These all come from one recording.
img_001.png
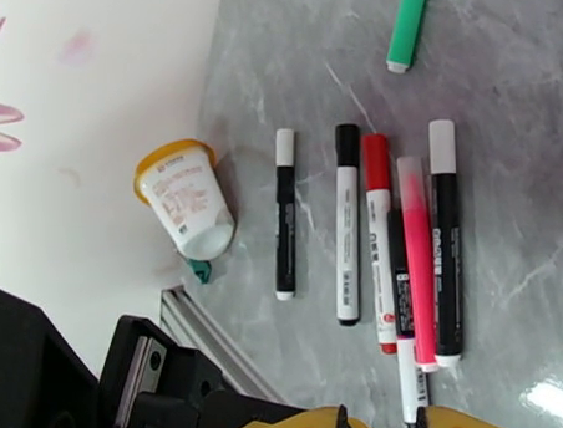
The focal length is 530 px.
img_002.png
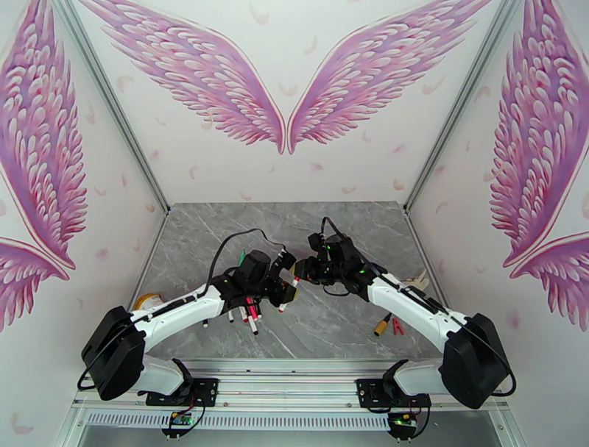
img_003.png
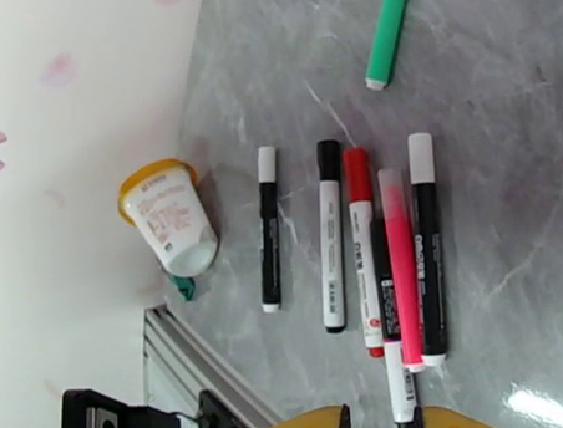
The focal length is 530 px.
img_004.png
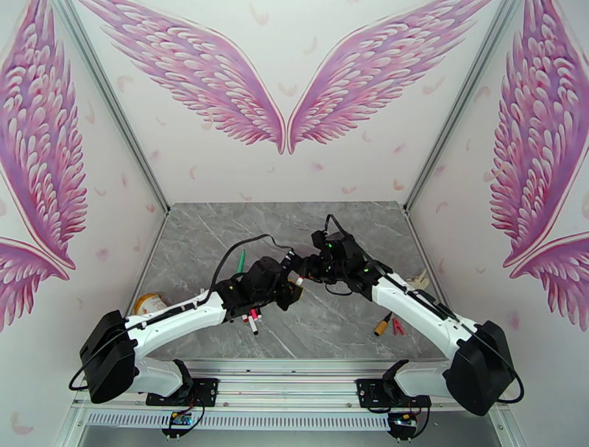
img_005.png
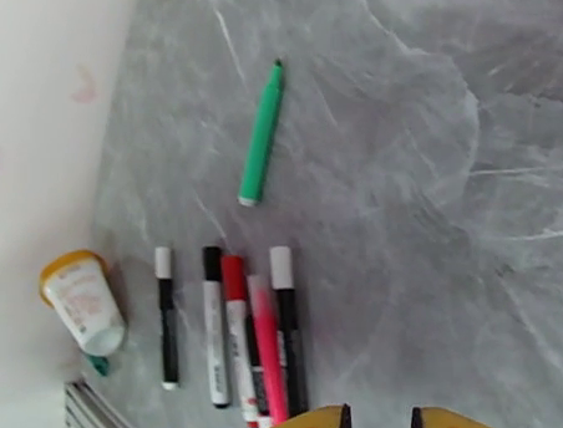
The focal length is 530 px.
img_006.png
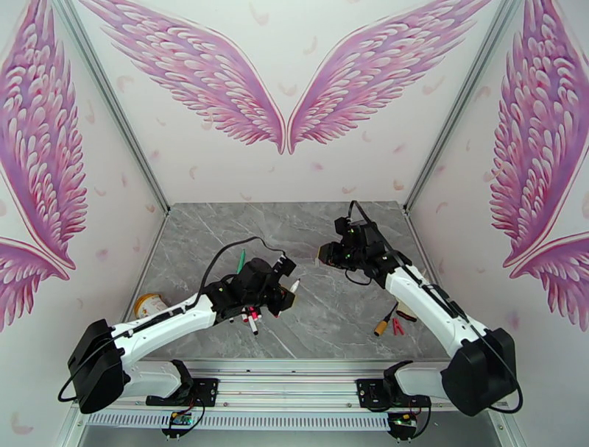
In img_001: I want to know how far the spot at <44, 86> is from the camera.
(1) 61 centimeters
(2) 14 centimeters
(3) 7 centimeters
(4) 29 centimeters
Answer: 1
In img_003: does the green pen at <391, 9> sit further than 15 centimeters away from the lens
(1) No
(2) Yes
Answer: 2
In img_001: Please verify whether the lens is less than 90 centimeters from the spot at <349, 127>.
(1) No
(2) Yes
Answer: 2
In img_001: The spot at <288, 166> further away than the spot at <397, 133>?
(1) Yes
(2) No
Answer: 1
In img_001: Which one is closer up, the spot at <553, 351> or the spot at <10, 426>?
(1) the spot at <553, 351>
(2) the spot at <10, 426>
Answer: 2
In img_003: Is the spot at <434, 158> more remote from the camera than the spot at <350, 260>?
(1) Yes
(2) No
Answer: 2
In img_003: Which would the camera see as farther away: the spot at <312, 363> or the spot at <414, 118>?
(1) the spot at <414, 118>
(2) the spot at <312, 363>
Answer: 2
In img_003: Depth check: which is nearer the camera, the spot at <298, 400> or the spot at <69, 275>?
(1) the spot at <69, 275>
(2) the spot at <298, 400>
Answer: 2
